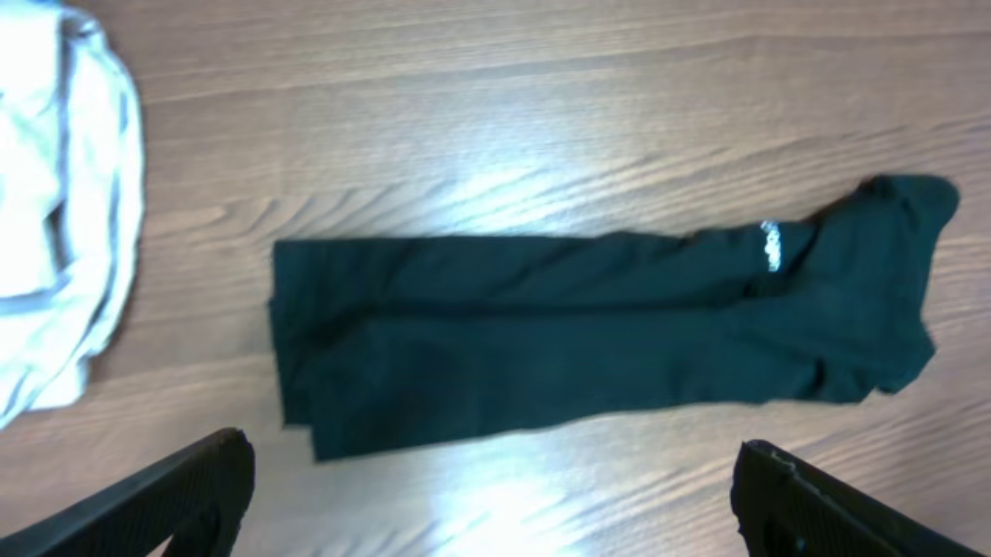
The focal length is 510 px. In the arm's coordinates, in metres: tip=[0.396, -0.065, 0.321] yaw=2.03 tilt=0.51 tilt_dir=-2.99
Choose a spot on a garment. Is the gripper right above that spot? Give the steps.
Garment: at (452, 338)
Going straight down, the gripper lands at: (430, 333)
Gap right in the picture: about 0.018 m
Gap up in the picture: about -0.004 m
Picture right, in the arm's axes = (cos(yaw), sin(yaw)) = (cos(2.03), sin(2.03)) = (-0.443, 0.896)
Picture up, in the arm's axes = (-sin(yaw), cos(yaw)) = (-0.896, -0.443)
Move = gap right * picture right + gap up * picture up = 0.018 * (-0.443, 0.896) + (-0.004) * (-0.896, -0.443) = (-0.004, 0.018) m
Target = tip + move = (0.396, -0.065) + (-0.004, 0.018) = (0.392, -0.047) m
Distance to move = sqrt((-0.004)^2 + 0.018^2) = 0.018 m
Lined up (within 0.02 m)? 0.018 < 0.02, so yes
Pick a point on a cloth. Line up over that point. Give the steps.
Cloth: at (70, 123)
Going straight down, the gripper lands at: (430, 333)
Gap right in the picture: about -0.253 m
Gap up in the picture: about 0.146 m
Picture right, in the arm's axes = (cos(yaw), sin(yaw)) = (cos(2.03), sin(2.03)) = (-0.443, 0.896)
Picture up, in the arm's axes = (-sin(yaw), cos(yaw)) = (-0.896, -0.443)
Move = gap right * picture right + gap up * picture up = -0.253 * (-0.443, 0.896) + 0.146 * (-0.896, -0.443) = (-0.019, -0.291) m
Target = tip + move = (0.396, -0.065) + (-0.019, -0.291) = (0.377, -0.356) m
Distance to move = sqrt((-0.019)^2 + (-0.291)^2) = 0.292 m
Lined up to begin with (within 0.02 m)? 0.292 >= 0.02, so no
